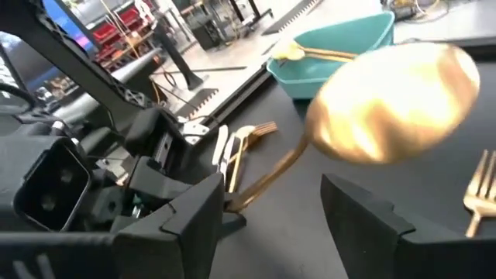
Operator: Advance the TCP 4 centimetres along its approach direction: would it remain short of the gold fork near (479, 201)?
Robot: Yes.
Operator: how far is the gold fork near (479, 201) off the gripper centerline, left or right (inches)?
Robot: Right by 7.6 inches.
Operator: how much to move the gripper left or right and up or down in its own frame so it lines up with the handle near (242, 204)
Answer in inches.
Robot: Left by 0.7 inches and down by 1.7 inches.
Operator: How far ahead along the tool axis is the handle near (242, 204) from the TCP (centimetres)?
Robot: 4.5 centimetres.
